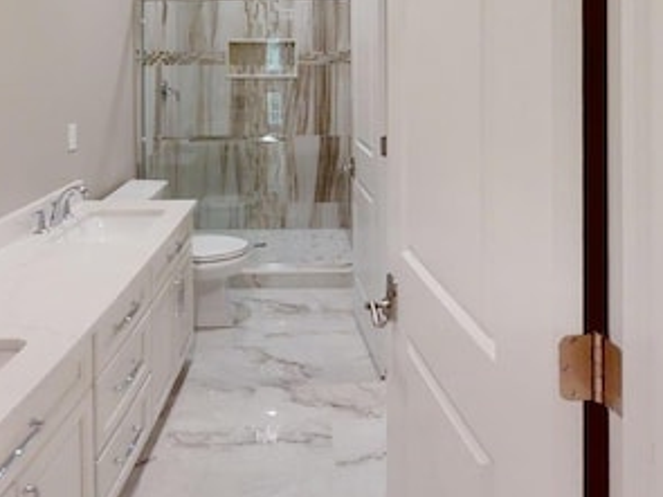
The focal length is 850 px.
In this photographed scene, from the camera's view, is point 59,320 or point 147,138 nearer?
point 59,320

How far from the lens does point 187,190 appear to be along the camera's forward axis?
17.9 ft

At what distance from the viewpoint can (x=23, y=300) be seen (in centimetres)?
206

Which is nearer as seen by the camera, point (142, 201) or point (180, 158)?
point (142, 201)

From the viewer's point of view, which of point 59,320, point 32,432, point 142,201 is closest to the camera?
point 32,432

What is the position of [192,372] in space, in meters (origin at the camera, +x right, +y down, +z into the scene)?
(-0.61, 0.54, 3.70)

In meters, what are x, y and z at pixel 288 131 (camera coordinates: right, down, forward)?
(-0.29, -0.80, 5.69)

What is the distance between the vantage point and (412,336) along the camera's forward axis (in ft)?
5.08

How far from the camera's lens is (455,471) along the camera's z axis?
129 cm

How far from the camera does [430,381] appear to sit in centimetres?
142

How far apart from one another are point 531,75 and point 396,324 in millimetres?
842

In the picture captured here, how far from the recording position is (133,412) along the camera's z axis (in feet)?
8.17

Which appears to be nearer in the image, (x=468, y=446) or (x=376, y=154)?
(x=468, y=446)

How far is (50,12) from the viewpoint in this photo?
125 inches

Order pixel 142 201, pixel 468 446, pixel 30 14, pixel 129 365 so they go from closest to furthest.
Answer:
pixel 468 446
pixel 129 365
pixel 30 14
pixel 142 201

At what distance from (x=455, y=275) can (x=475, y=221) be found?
0.13 metres

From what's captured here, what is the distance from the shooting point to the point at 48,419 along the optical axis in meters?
1.62

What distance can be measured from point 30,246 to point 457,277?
1897 millimetres

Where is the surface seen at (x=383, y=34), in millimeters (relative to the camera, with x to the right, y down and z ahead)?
(202, -842, 3294)

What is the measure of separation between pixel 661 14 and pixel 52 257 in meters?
2.22

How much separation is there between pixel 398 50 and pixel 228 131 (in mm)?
4052

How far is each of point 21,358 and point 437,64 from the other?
3.11 ft

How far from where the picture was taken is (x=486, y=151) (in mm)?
1096
